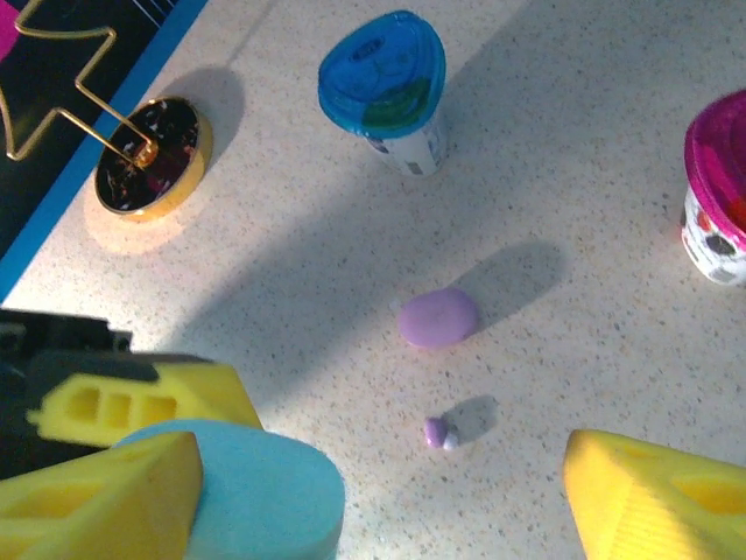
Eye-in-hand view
For the lilac pill-shaped plastic case, the width is 4.1 centimetres.
The distance of the lilac pill-shaped plastic case seen at column 437, row 316 from the tiny lilac plastic earbud seen at column 436, row 434 is about 8.4 centimetres.
Based on the photo, the length of the lilac pill-shaped plastic case is estimated at 5.9 centimetres.
